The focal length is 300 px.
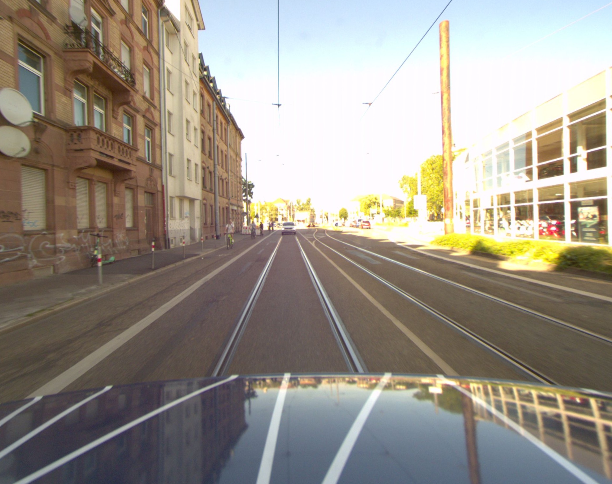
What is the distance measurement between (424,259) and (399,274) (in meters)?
3.65

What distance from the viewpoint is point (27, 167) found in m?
8.06

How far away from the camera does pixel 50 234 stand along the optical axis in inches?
352

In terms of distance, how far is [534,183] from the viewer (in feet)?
54.3

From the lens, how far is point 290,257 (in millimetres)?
13897

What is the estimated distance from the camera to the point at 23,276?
7.83 meters

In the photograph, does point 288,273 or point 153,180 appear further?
point 153,180

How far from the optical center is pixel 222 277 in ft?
30.6

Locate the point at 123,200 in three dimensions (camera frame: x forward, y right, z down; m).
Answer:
(12.94, -8.36, -1.89)

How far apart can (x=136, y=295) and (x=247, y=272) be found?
352 centimetres

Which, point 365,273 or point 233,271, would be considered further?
point 233,271

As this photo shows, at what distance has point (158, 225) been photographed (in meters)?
16.6

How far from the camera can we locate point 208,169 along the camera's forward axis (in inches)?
1066

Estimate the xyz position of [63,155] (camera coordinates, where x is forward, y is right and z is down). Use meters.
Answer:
(9.33, -8.18, -2.90)

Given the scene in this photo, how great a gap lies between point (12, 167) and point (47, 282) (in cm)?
338

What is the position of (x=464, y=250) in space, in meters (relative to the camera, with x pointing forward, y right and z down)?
(13.90, 7.02, 0.35)

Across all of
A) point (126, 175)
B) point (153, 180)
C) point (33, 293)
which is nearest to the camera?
point (33, 293)

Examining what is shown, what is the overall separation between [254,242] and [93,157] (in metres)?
16.3

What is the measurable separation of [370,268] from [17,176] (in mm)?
10754

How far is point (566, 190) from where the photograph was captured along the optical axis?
46.7ft

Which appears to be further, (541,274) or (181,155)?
(181,155)

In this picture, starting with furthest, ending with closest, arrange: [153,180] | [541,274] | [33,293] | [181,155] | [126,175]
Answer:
1. [181,155]
2. [153,180]
3. [126,175]
4. [541,274]
5. [33,293]

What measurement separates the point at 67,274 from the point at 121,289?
330 cm
